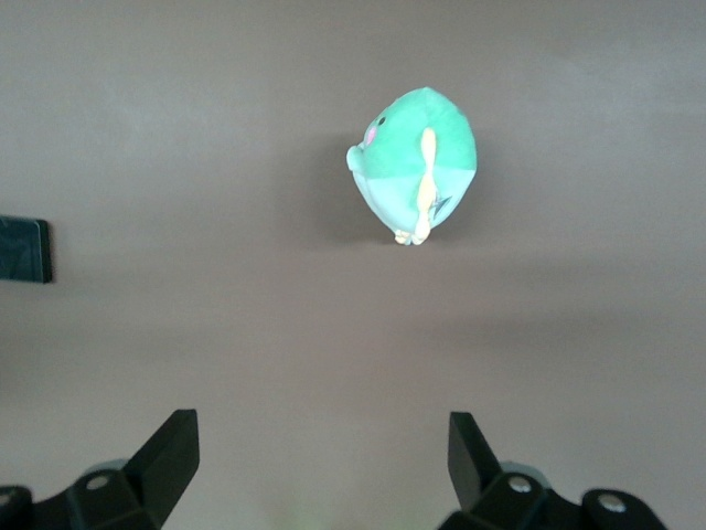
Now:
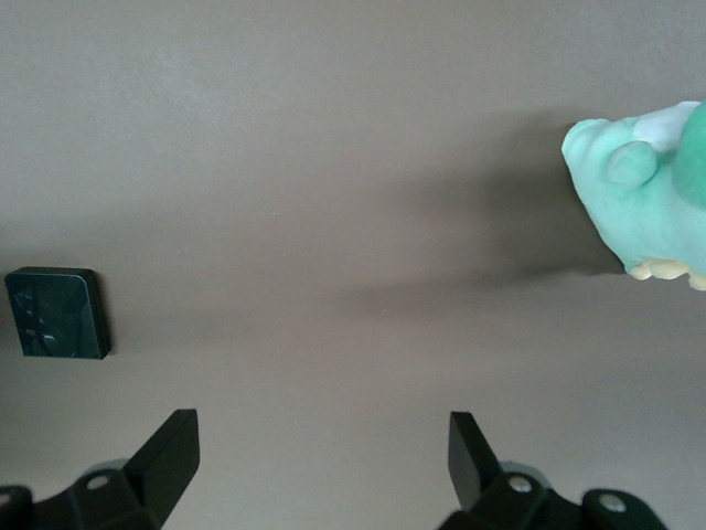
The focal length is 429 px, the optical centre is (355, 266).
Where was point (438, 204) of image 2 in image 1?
[279, 189]
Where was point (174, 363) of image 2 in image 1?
[97, 293]
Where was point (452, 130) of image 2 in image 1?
[287, 142]
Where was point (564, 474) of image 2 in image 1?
[377, 397]
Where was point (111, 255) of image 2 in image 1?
[59, 210]
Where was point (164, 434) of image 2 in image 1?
on the gripper
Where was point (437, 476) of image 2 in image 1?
[285, 394]
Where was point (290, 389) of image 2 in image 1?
[178, 317]
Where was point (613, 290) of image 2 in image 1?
[399, 256]
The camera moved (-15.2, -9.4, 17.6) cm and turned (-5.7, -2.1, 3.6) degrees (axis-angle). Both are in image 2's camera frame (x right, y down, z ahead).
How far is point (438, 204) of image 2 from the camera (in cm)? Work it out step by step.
Same point in image 1: (279, 189)
Lens distortion: small
Corrected for the turn = (279, 189) rotated by (5.7, 2.1, -3.6) degrees = (287, 149)
Parallax in x = 287 - 438 = -151 px
Pixels from centre = 287 - 355 = -68 px
Depth = (focal length * move right - pixels from centre * move ahead) / parallax = (429 * (-15.2) - (-68) * 17.6) / (-151) = (-6520.8 - (-1196.8)) / (-151) = -5324 / (-151) = 35.3 cm
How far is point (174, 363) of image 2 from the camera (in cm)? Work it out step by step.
Same point in image 1: (97, 293)
Lens distortion: small
Corrected for the turn = (97, 293) rotated by (5.7, 2.1, -3.6) degrees = (120, 265)
Parallax in y = 265 - 363 = -98 px
Pixels from centre = 265 - 266 = -1 px
Depth = (focal length * move down - pixels from centre * move ahead) / parallax = (429 * (-9.4) - (-1) * 17.6) / (-98) = (-4032.6 - (-17.6)) / (-98) = -4015 / (-98) = 41.0 cm
